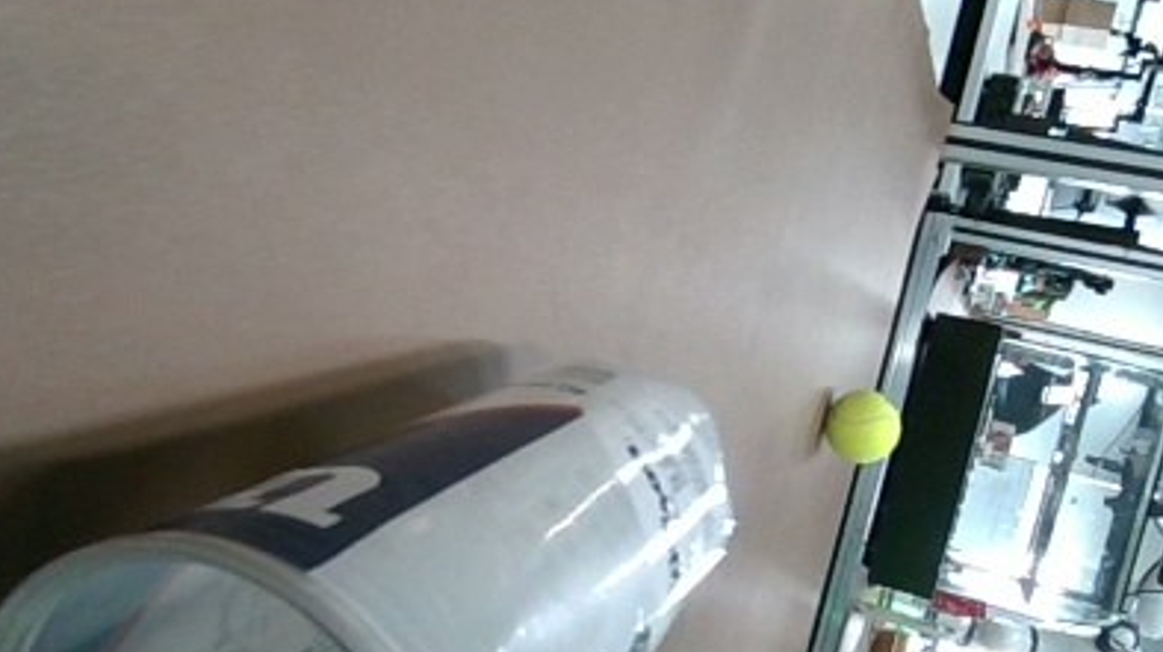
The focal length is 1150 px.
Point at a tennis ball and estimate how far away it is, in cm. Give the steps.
Location: (863, 423)
Edges: (861, 390), (861, 464)
Apparent size = 464 - 390 = 74 px
Real size ~ 6.7 cm
Depth = focal length * real size / apparent size = 1150 * 6.7 / 74 = 104.1 cm
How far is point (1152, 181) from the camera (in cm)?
135.8
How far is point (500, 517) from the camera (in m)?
0.18
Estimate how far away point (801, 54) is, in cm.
59.7
